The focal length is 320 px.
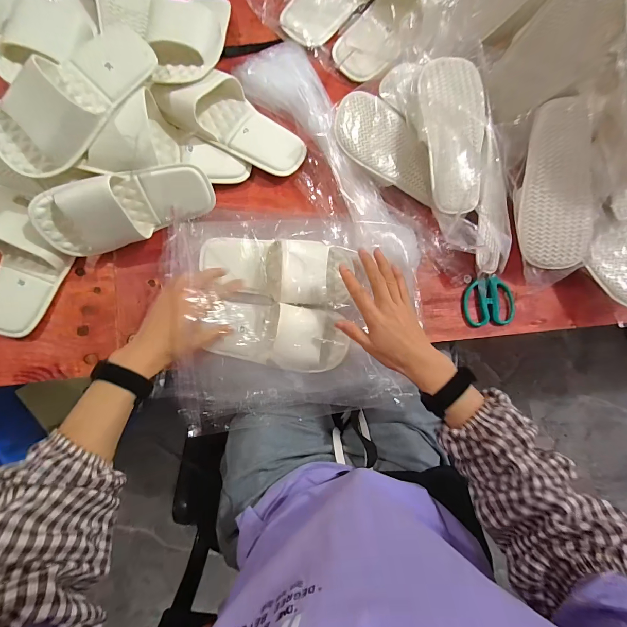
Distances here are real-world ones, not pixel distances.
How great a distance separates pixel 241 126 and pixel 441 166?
31.5cm

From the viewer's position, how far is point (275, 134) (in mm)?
518

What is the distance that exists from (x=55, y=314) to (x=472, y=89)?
2.309 ft

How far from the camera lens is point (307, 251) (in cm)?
46.4

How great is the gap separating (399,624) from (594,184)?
587 mm

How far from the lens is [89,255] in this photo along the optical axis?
47.9 centimetres

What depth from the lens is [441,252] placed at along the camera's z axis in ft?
1.72

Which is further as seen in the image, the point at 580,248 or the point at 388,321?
the point at 580,248

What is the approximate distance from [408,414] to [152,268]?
0.47 metres

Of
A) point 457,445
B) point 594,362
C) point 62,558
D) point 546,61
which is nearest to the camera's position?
point 62,558

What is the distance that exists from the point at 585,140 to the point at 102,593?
1469 mm

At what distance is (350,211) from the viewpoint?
515 millimetres

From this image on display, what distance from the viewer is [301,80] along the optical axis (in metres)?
0.52

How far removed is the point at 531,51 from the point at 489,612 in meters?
0.64

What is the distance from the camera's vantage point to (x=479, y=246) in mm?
485

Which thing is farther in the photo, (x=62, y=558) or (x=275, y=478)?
(x=275, y=478)

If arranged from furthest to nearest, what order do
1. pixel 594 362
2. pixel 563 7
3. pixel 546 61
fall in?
pixel 594 362 → pixel 546 61 → pixel 563 7

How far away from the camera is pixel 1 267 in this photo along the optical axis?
47.0 centimetres

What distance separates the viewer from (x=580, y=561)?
26.8 cm

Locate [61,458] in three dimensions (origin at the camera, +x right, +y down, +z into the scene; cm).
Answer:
(-22.4, 12.9, 28.5)

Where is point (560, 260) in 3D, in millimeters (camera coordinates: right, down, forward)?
(390, -83, 507)

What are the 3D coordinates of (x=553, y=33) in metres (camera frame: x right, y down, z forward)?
(0.327, -0.381, 0.438)

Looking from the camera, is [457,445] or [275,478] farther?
[275,478]
